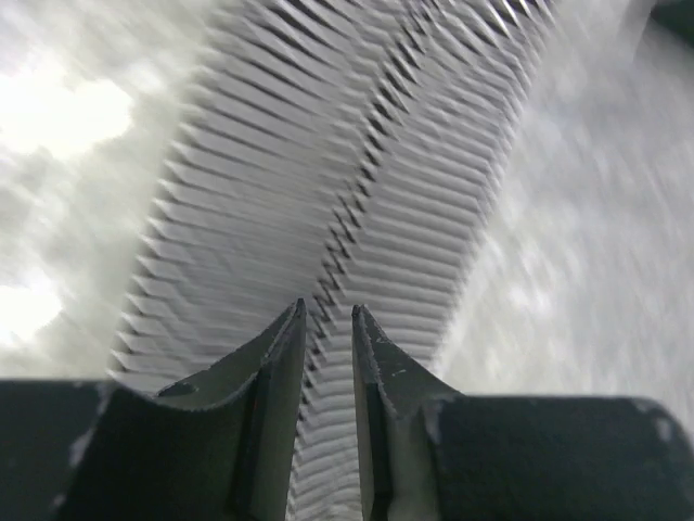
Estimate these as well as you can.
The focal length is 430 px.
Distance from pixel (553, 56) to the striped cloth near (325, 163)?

roughly 20.5 cm

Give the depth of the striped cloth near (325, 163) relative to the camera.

roughly 24.7 cm

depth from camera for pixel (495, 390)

roughly 34.3 cm

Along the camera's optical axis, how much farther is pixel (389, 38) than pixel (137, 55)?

roughly 4.9 cm

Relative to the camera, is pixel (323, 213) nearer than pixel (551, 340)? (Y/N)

Y

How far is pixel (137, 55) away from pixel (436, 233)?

roughly 20.1 cm

